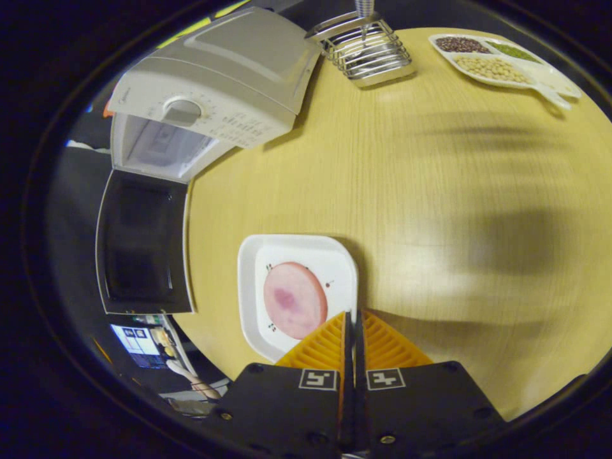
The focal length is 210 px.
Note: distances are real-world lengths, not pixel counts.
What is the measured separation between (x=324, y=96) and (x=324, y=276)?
226 mm

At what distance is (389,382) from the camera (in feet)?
0.17

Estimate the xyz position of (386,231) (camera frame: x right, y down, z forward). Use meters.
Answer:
(0.055, 0.001, 0.134)

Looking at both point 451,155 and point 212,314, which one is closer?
point 451,155

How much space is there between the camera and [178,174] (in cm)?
42.6

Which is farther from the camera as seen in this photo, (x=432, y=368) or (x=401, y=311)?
(x=401, y=311)

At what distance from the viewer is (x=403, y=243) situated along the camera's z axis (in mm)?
124

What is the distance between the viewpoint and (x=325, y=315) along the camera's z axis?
152 mm

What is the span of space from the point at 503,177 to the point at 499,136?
0.04 m

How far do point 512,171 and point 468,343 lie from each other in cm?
13.7

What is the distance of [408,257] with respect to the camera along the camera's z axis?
12.1 centimetres

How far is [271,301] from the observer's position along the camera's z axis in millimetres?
189

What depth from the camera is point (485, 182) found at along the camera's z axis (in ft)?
0.29

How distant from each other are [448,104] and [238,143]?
0.23 metres

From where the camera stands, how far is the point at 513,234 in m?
0.07

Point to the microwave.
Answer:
[217,76]

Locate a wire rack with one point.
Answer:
(365, 54)

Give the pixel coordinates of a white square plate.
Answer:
(255, 268)

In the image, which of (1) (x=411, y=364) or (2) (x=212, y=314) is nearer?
(1) (x=411, y=364)

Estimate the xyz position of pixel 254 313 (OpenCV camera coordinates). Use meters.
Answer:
(-0.065, 0.109, 0.216)
